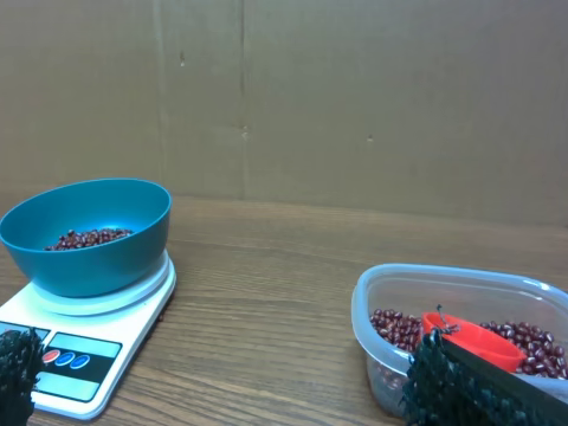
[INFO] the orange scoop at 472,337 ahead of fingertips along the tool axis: 5.9 in
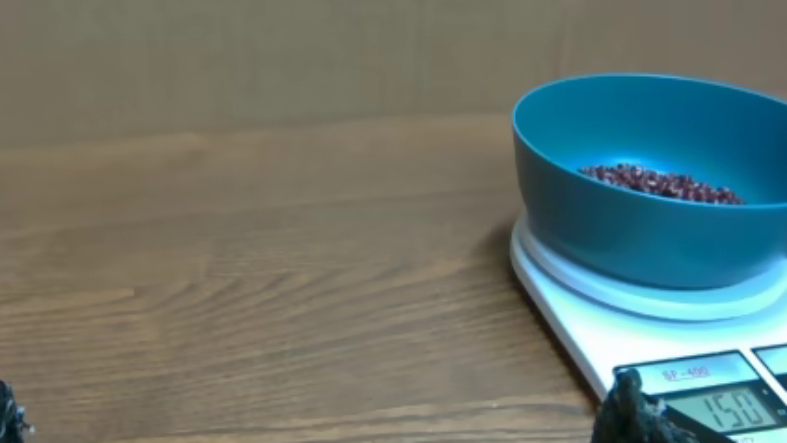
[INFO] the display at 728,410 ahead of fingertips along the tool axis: 5.1 in
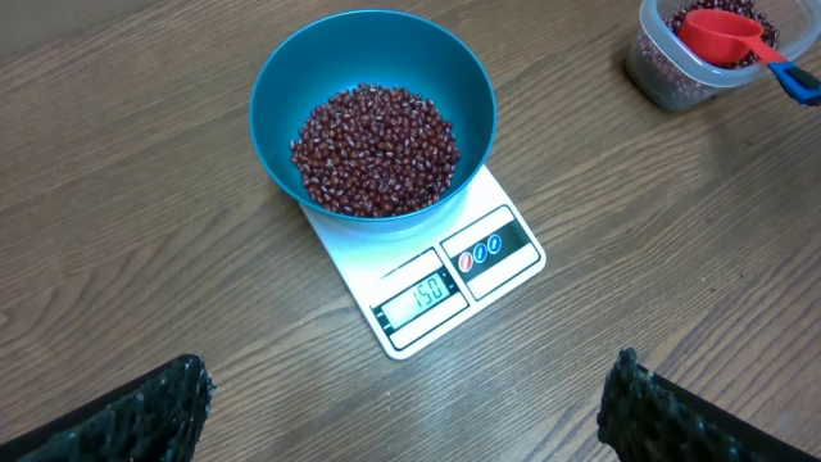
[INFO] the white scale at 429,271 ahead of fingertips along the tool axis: 8.4 in
